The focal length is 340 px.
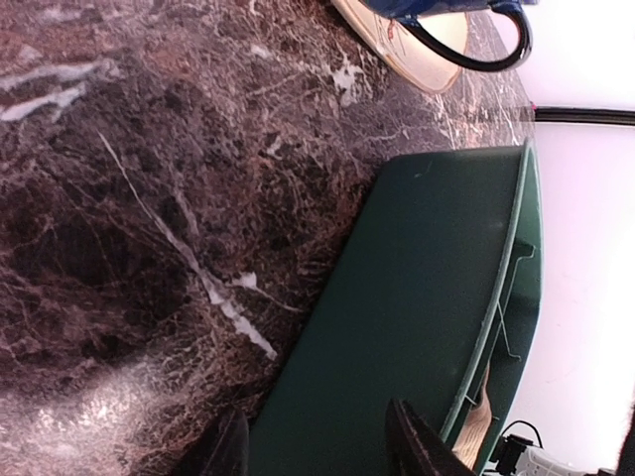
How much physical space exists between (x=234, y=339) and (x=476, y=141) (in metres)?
0.31

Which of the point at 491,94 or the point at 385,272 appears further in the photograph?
the point at 491,94

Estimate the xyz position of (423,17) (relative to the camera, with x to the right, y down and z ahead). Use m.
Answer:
(0.060, -0.117, 0.147)

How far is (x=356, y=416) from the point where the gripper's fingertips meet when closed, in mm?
27

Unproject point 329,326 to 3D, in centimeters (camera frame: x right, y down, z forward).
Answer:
(0.9, 3.7, 14.2)

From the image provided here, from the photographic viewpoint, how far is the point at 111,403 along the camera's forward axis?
9.6 centimetres

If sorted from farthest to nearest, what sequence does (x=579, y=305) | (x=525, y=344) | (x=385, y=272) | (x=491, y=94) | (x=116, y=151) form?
(x=579, y=305), (x=491, y=94), (x=525, y=344), (x=385, y=272), (x=116, y=151)

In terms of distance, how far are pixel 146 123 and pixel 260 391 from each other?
0.12 metres

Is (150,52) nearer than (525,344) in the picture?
Yes

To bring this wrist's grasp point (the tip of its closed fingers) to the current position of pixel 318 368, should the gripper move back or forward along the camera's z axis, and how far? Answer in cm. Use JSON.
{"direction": "forward", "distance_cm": 4.2}

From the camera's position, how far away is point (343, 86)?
0.16m

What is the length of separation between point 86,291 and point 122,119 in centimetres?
5.4

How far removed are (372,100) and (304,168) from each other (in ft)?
0.22

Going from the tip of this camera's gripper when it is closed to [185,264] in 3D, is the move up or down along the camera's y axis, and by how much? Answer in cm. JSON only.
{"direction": "up", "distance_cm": 4.3}

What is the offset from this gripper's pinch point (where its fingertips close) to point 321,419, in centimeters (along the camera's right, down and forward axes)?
(0.3, 1.6, 2.6)

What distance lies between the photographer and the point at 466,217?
0.13 metres

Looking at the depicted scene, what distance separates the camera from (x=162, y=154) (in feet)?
0.34

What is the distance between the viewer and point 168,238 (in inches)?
4.26

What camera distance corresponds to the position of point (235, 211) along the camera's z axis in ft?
0.42

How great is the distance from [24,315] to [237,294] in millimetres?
80

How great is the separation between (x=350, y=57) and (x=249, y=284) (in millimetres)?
126

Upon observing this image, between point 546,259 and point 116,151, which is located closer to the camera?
point 116,151

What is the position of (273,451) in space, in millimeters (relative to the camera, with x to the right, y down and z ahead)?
(-15, 86, 119)

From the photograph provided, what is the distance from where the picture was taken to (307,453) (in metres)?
0.11

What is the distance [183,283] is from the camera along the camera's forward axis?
4.49 inches

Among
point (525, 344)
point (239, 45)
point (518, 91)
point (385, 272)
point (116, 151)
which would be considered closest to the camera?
point (116, 151)

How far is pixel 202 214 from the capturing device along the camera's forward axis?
117 millimetres
